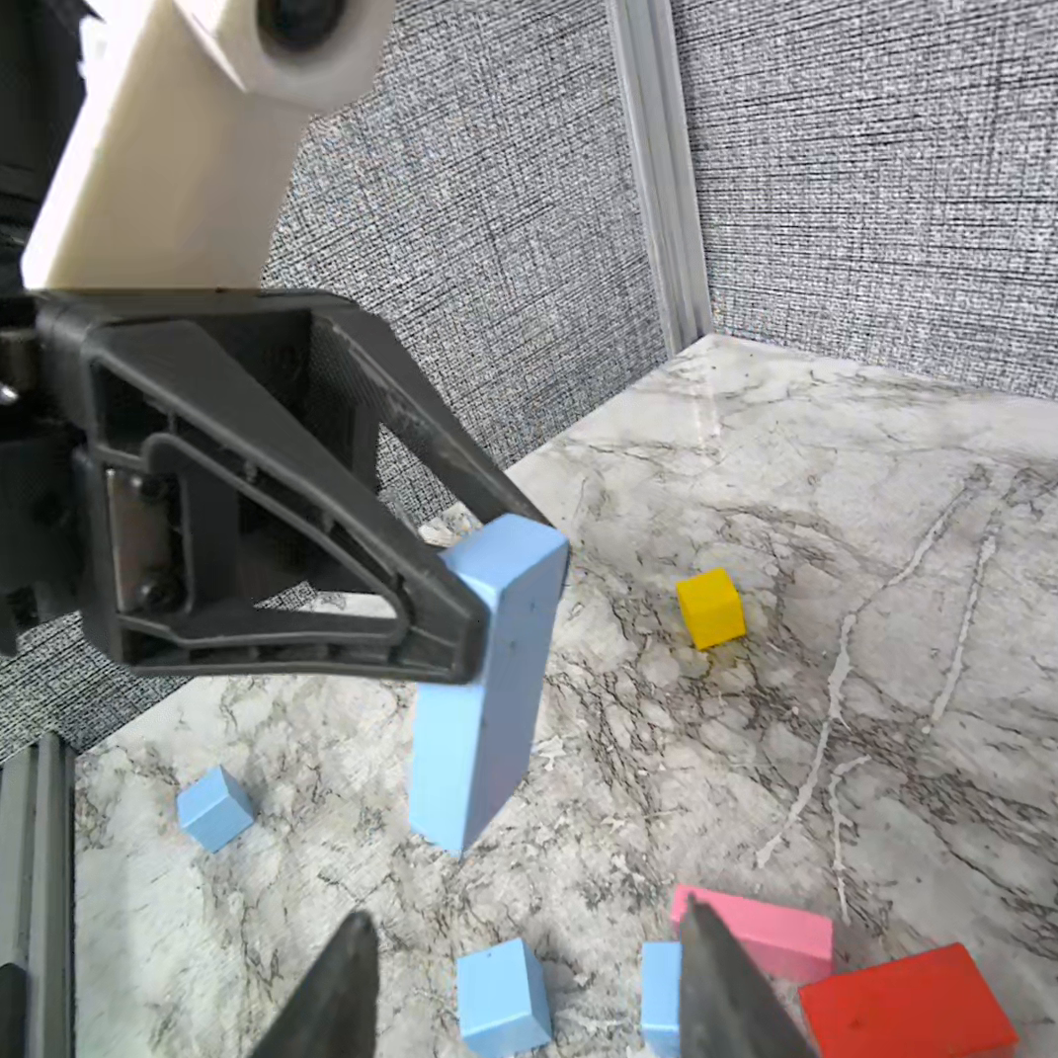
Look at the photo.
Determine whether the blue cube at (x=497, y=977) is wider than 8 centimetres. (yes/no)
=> no
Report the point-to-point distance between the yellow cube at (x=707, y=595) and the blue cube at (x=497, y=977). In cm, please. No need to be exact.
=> 23
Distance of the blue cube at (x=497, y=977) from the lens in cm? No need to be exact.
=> 28
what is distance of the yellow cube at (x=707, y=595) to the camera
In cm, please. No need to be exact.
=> 41
